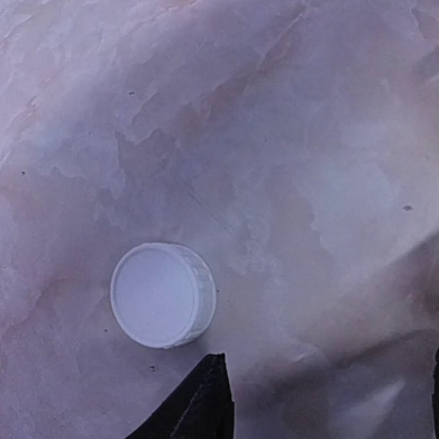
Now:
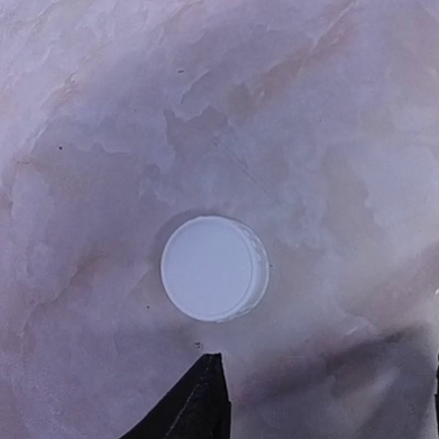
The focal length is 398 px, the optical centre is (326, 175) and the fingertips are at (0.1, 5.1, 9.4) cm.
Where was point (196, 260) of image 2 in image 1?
[141, 287]
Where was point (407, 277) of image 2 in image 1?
[355, 303]
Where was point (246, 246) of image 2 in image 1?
[187, 273]
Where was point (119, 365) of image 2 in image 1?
[82, 386]
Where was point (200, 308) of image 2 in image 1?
[148, 334]
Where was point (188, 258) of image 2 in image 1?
[134, 285]
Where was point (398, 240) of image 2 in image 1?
[345, 264]
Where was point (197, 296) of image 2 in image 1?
[144, 323]
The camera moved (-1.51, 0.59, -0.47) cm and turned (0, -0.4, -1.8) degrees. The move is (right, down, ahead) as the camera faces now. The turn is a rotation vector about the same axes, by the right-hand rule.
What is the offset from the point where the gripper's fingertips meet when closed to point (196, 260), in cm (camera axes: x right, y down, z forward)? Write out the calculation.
In image 1: (141, 287)
Lens distortion: too large to triangulate
Estimated depth ≈ 10.3 cm
Right of the camera ≈ -3.6 cm
Down from the camera ≈ 2.3 cm
From the fingertips = (right, down, depth) - fingertips = (-3.6, 2.3, 10.3) - (0.1, 5.1, 9.4) = (-3.7, -2.8, 0.9) cm
Between the fingers? no
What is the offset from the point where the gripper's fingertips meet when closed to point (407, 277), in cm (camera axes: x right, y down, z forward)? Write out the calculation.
In image 1: (355, 303)
Lens distortion: small
Without the rotation = (355, 303) rotated by (0, 0.4, 1.8) degrees = (354, 304)
Disparity in x = 354 - 407 = -53 px
Pixels from centre = 354 - 326 = 28 px
Depth = (focal length × move right - pixels from centre × move ahead) / disparity = (398 × (-1.51) - 28 × (-0.47)) / (-53) = (-600.98 - (-13.16)) / (-53) = -587.82 / (-53) = 11.1 cm
Right of the camera ≈ 2.3 cm
Down from the camera ≈ 3.0 cm
From the fingertips = (right, down, depth) - fingertips = (2.3, 3.0, 11.1) - (0.1, 5.1, 9.4) = (2.2, -2.1, 1.7) cm
Between the fingers? no
